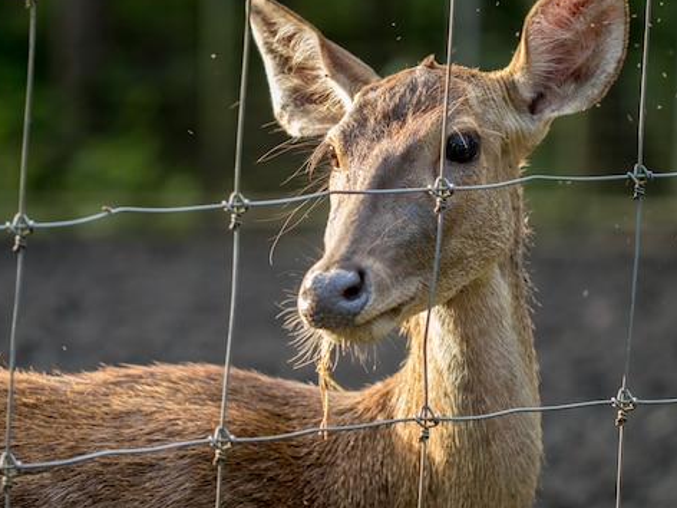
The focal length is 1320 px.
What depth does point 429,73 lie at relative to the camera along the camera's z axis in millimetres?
3915

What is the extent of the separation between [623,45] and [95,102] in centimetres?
1346

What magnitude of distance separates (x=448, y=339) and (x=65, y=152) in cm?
1202

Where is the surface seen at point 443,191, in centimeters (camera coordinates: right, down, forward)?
(28, -16, 346)

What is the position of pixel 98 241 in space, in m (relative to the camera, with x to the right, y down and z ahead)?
(-2.13, -0.11, 11.69)

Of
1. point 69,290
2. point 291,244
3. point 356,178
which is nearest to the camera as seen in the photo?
point 356,178

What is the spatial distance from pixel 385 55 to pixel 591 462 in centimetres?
1197

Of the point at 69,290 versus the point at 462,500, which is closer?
the point at 462,500

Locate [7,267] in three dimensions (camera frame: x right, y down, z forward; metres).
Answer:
(-2.63, 0.11, 10.50)

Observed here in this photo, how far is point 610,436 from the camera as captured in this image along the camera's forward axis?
21.9 feet

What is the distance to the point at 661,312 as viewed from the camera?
29.8ft

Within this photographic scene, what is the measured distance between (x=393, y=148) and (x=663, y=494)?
291 cm

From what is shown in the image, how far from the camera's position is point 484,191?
3779 millimetres

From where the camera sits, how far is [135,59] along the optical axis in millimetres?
18496

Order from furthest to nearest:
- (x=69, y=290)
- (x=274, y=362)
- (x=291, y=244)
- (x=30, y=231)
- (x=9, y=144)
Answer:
(x=9, y=144), (x=291, y=244), (x=69, y=290), (x=274, y=362), (x=30, y=231)

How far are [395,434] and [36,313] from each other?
18.2ft

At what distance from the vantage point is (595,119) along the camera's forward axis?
15.2 metres

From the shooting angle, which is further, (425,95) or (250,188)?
(250,188)

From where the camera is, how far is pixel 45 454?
144 inches

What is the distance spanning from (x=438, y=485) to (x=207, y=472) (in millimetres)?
656

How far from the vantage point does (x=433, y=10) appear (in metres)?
18.4

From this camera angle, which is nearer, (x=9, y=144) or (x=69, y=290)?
(x=69, y=290)

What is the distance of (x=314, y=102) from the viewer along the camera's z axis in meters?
4.35
